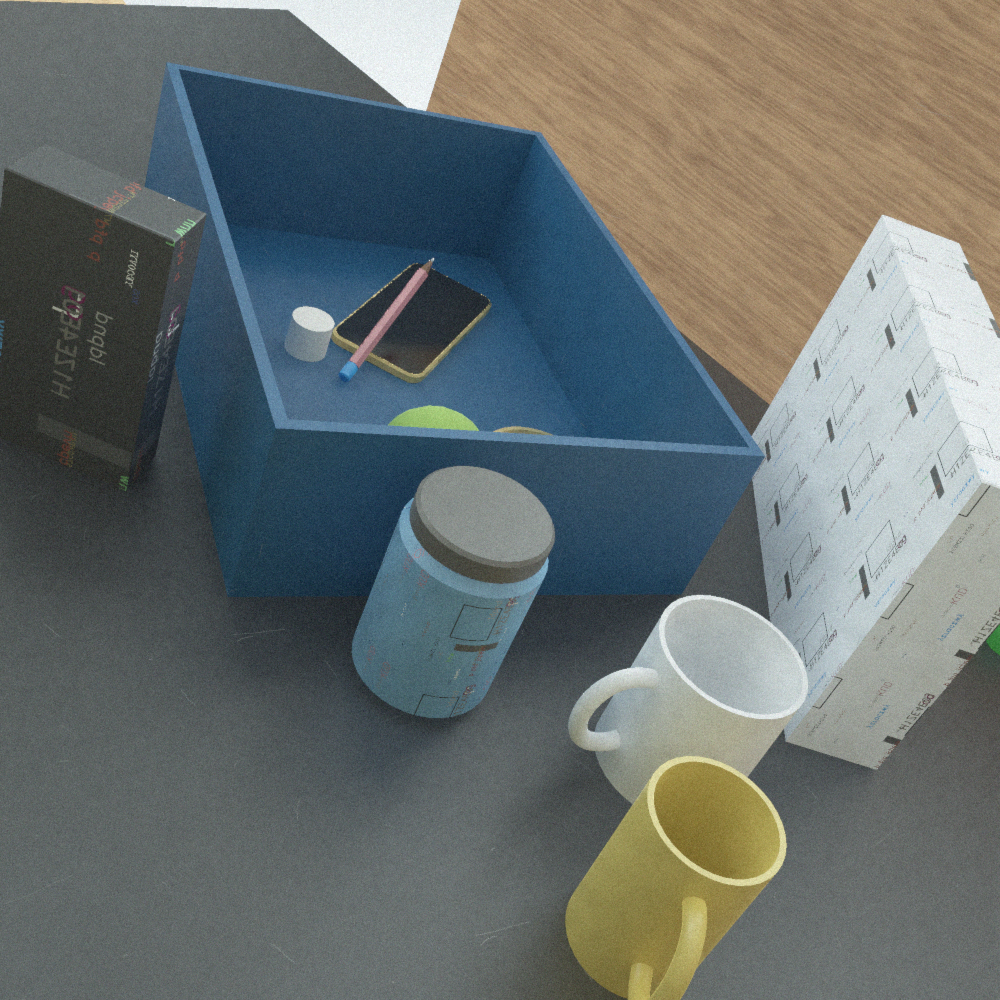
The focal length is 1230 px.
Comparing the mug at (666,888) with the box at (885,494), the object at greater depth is the box.
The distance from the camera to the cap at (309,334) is 0.84 m.
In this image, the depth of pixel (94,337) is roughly 0.65 m.
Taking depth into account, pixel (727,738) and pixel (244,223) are 0.58 m apart.
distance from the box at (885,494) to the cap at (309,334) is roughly 0.39 m
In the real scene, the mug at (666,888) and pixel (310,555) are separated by 0.26 m, point to point.
